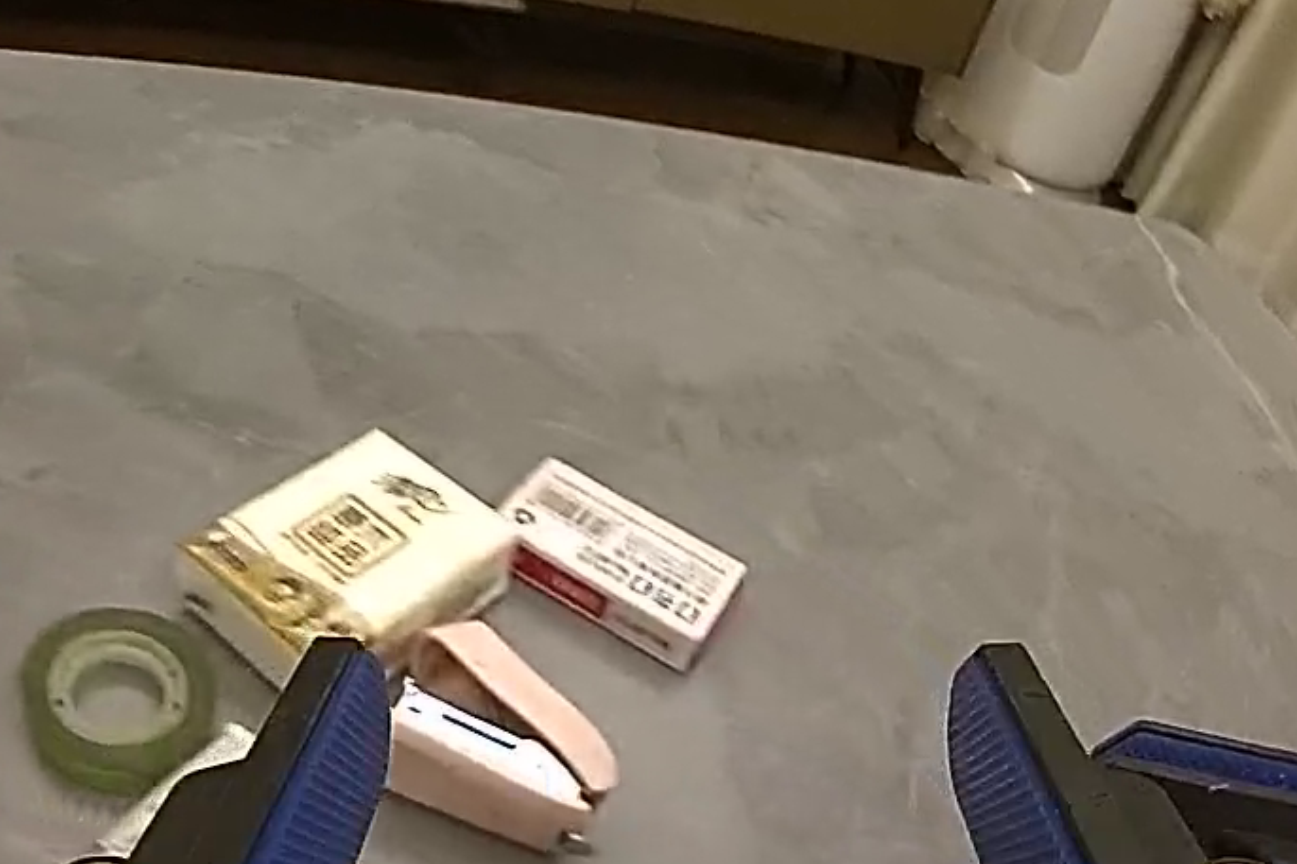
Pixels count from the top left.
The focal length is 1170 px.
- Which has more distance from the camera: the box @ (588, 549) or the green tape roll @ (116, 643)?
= box
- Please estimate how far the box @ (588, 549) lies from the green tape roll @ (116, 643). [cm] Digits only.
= 13.2
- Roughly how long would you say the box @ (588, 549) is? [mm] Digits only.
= 68
